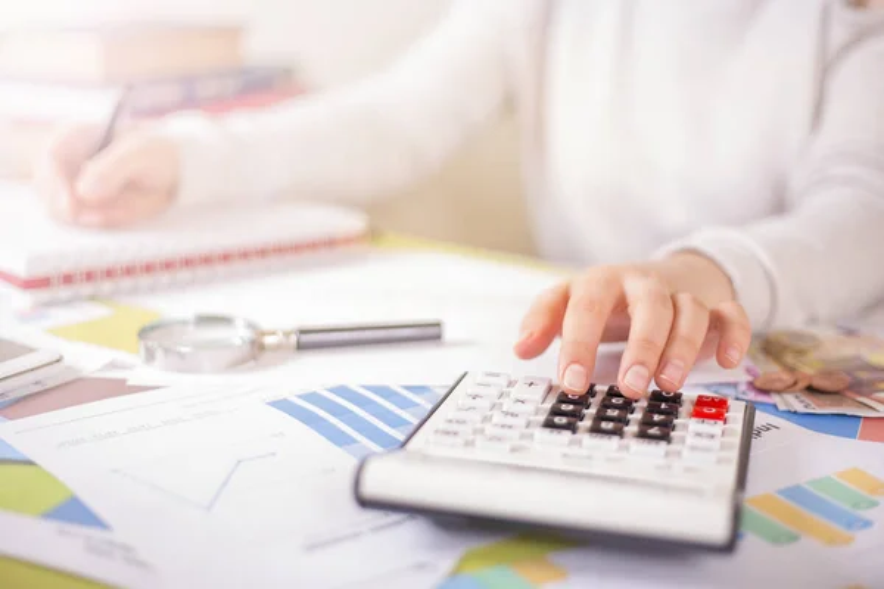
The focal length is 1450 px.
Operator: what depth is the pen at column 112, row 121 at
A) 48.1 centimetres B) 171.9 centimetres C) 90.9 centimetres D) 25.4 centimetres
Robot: C
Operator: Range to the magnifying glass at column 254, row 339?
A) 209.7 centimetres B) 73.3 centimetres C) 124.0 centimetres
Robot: B
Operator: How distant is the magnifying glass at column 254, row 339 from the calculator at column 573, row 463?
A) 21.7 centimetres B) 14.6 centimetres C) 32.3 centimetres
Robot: A
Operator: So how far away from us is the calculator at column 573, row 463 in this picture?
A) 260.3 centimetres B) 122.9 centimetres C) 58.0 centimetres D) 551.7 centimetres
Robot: C
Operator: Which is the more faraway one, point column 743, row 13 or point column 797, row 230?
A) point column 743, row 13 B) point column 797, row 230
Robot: A
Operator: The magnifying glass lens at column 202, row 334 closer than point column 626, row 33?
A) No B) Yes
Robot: B
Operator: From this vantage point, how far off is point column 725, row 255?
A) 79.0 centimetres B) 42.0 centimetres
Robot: A
